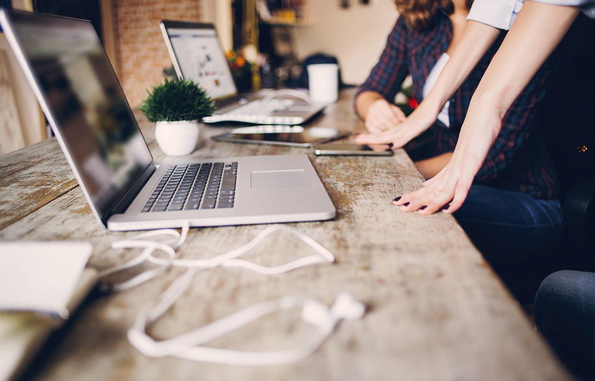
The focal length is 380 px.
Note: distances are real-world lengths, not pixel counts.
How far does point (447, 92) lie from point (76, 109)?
856mm

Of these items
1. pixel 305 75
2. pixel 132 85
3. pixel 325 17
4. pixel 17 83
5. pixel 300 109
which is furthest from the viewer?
pixel 325 17

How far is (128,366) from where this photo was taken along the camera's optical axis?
0.30 m

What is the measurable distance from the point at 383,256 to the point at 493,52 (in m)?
0.84

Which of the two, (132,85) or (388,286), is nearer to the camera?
(388,286)

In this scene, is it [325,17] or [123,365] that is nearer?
[123,365]

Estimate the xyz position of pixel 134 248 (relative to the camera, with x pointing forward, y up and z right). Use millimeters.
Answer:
(482, -74, -206)

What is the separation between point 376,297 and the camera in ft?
1.25

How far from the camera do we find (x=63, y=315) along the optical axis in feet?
1.02

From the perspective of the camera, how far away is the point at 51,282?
34 cm

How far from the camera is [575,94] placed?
0.91m

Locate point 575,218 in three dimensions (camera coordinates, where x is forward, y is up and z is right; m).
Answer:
(0.83, -0.06, 0.60)

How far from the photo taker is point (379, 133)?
1.04 meters

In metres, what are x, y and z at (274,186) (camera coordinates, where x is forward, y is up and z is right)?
(0.64, 0.01, -0.04)

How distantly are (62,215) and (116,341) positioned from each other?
34cm

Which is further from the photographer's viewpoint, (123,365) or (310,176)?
(310,176)

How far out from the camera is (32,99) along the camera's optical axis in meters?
2.25

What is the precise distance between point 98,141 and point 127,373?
379 mm

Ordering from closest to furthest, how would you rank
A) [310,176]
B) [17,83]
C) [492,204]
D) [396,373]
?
[396,373] < [310,176] < [492,204] < [17,83]

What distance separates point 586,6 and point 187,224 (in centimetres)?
72

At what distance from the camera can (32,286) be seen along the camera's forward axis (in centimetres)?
34

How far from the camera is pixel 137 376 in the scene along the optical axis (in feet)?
0.97

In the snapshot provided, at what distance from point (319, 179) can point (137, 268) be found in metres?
0.33
